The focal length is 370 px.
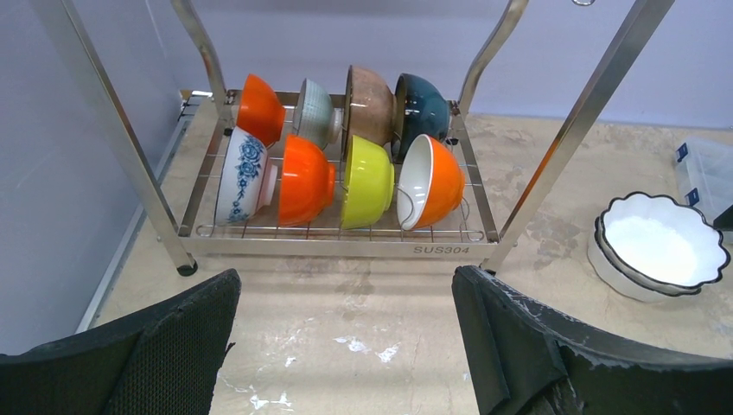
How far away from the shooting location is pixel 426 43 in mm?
639

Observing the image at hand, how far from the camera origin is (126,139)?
0.979 ft

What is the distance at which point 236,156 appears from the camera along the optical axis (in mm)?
392

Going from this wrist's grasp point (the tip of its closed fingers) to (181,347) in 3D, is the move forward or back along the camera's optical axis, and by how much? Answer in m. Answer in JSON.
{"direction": "back", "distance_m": 0.051}

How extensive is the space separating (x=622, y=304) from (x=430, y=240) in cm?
26.1

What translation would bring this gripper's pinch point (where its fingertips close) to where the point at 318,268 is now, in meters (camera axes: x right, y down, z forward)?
(-0.061, 0.048, 0.327)

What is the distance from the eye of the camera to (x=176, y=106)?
676mm

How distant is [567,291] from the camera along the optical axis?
482mm

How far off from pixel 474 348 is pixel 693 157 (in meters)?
0.72

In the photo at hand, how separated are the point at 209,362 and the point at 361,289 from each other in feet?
1.15

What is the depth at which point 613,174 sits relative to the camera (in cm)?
63.4

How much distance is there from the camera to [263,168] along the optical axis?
413 millimetres

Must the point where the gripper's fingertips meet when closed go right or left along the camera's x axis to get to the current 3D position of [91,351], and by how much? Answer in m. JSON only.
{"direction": "left", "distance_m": 0.046}

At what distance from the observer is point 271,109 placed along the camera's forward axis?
19.36 inches

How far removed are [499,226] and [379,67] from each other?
0.35 meters

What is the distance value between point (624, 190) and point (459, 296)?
2.011 feet

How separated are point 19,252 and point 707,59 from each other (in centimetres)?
105.4

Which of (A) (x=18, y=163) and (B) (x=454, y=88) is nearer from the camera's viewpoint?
(A) (x=18, y=163)

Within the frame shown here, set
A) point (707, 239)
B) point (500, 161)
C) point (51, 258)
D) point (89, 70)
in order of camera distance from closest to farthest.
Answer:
point (89, 70) → point (51, 258) → point (707, 239) → point (500, 161)

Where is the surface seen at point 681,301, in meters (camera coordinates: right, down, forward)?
(0.411, 0.119, 0.487)

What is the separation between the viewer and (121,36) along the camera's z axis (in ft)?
1.70

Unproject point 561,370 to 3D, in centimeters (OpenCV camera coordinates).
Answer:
(3.7, 3.1, 7.1)

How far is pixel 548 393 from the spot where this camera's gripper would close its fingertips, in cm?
8.5

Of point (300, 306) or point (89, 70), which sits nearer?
point (89, 70)

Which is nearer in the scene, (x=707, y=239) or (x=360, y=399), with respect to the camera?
(x=360, y=399)

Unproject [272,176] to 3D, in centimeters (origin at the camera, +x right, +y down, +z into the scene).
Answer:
(-11.5, -4.0, 42.9)

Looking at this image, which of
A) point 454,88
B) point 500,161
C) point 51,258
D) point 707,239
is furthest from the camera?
point 454,88
